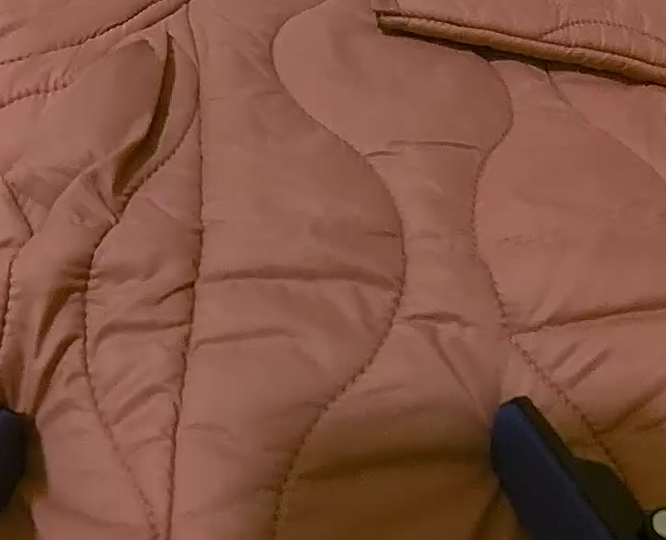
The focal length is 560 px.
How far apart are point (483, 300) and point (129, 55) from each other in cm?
10.9

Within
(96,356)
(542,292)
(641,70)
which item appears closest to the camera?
(96,356)

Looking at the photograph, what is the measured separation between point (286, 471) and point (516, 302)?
2.41 inches

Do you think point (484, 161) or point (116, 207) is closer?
point (116, 207)

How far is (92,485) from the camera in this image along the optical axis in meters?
0.089

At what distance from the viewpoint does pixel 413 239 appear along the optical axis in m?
0.124

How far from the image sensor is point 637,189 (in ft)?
0.481

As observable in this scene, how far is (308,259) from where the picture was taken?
0.115 metres

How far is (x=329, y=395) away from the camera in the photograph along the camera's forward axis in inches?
3.93

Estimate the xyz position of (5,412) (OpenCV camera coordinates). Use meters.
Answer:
(-0.059, 0.027, 0.089)

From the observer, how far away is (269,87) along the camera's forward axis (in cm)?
14.5

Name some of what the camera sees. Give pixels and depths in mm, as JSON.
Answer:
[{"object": "large dusty-pink quilted jacket", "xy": [259, 161], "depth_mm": 128}]

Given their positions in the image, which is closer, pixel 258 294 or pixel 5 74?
pixel 258 294

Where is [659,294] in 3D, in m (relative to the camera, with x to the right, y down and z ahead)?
(0.081, 0.006, 0.124)

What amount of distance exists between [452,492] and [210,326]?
0.179 ft

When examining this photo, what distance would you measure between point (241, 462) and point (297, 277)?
0.127 ft

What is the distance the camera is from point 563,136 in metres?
0.156

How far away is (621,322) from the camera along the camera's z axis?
0.390 feet
